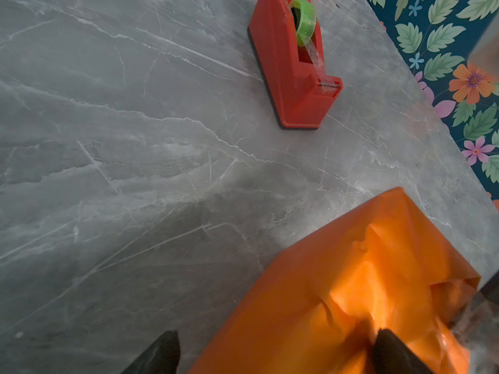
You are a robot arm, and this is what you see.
**Say the move that gets the fingers lined up with the red tape dispenser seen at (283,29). Report lengths in m.**
right 0.003m, then up 0.134m

**Please tell me the depth of the red tape dispenser as seen from the camera. Report lengths in m.**
0.241m

